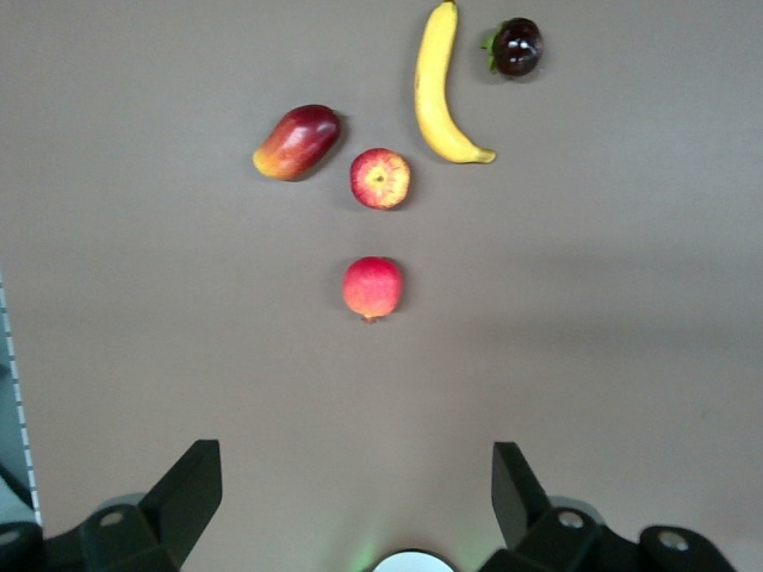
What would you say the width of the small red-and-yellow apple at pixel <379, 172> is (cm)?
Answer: 7.0 centimetres.
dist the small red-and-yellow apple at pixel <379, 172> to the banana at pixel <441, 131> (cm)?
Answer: 9.2 centimetres.
